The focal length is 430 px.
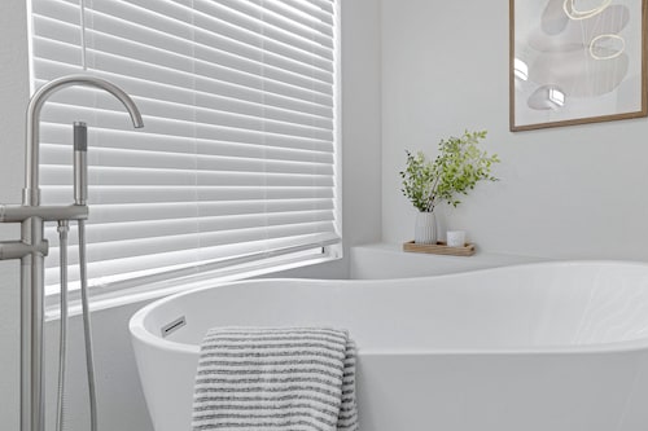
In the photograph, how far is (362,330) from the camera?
5.81 feet

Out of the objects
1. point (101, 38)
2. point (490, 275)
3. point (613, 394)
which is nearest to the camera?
point (613, 394)

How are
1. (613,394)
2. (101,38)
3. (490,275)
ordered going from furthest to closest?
(490,275) > (101,38) > (613,394)

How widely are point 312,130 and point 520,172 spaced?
102 cm

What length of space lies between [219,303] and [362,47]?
5.25 ft

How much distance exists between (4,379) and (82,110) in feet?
2.44

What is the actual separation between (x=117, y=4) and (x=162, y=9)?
0.52 ft

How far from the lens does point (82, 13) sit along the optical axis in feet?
4.25

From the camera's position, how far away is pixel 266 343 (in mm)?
985

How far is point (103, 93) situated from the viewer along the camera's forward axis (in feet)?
4.52

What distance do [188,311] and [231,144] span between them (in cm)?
67

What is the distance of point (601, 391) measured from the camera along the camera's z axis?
873 millimetres

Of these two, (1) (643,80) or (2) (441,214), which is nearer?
(1) (643,80)

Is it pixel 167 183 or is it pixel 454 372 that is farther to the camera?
pixel 167 183

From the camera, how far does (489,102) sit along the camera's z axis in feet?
6.81

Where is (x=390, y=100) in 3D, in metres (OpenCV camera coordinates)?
(0.39, -0.68, 2.49)

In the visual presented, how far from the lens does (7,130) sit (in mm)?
1141

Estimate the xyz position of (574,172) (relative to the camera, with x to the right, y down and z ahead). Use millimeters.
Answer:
(1088, -185, 1809)

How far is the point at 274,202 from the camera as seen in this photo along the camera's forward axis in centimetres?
196

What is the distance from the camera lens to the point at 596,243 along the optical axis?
1.77 metres

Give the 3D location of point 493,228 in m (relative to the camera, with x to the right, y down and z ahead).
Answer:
(0.84, 0.06, 2.10)

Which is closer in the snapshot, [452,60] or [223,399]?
[223,399]

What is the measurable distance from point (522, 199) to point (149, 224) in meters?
1.60
